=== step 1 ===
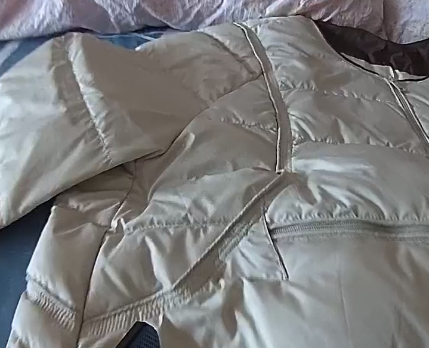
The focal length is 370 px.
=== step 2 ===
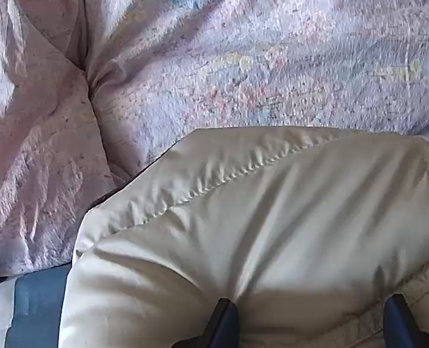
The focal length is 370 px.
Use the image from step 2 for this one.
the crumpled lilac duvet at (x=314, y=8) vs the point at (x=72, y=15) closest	the crumpled lilac duvet at (x=314, y=8)
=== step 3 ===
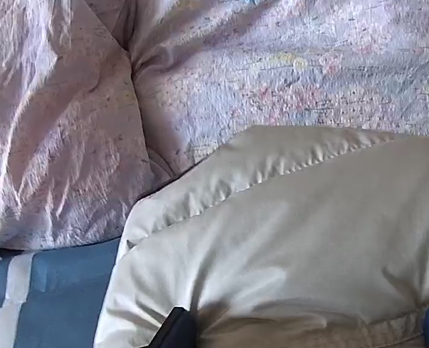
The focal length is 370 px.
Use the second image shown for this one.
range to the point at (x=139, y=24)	32cm
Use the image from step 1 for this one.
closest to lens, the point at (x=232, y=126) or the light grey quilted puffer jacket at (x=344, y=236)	the light grey quilted puffer jacket at (x=344, y=236)
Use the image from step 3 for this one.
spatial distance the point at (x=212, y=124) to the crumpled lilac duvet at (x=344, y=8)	15cm
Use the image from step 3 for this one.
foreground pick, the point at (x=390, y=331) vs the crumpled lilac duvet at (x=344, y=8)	the point at (x=390, y=331)
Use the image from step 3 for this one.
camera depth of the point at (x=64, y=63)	29cm
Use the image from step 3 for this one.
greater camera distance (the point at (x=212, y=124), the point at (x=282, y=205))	the point at (x=212, y=124)
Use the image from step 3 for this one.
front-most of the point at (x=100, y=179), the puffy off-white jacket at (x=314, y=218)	the puffy off-white jacket at (x=314, y=218)
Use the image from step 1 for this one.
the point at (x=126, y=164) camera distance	25cm
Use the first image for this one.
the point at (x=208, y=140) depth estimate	26cm
